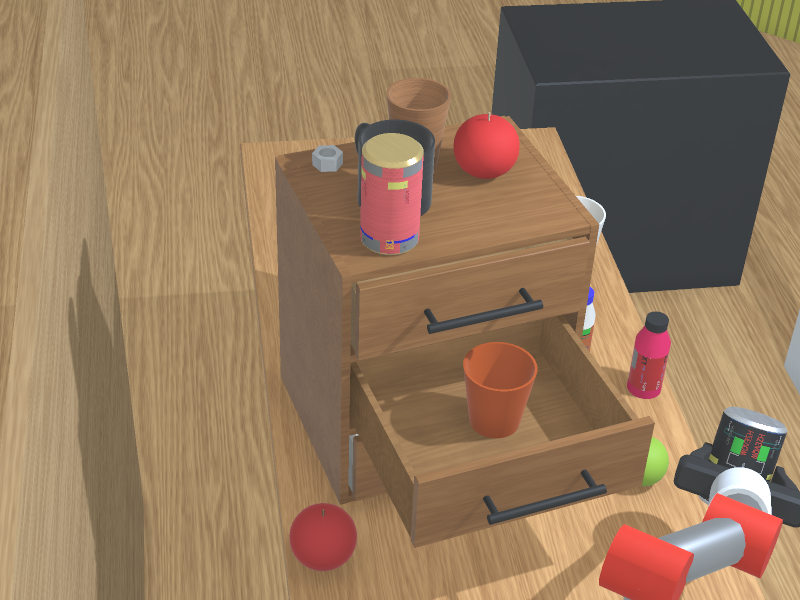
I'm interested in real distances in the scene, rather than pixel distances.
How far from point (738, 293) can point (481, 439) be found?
204.4 cm

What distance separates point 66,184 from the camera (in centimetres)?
169.5

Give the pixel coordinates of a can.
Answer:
(391, 193)

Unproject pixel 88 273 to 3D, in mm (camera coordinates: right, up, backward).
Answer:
(-437, 37, -1922)

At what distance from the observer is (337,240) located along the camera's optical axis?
1.533 m

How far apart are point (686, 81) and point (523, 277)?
169.3 cm

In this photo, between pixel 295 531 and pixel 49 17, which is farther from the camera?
pixel 49 17

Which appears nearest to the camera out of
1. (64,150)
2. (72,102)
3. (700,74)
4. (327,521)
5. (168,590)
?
(327,521)

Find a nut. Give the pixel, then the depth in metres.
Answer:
(327,158), 1.632 metres

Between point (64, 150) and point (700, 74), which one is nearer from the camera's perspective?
point (64, 150)

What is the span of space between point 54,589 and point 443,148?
0.710 metres

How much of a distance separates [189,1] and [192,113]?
73.0 centimetres

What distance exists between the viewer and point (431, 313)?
153.3 centimetres

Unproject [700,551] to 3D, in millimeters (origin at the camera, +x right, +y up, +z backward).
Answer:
(266, -223, -1213)

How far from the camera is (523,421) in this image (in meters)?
1.647

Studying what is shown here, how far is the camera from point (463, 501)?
1.470 metres

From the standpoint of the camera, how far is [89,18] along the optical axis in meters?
4.536

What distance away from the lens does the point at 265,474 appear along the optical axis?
116.30 inches

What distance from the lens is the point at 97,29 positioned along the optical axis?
447.9cm
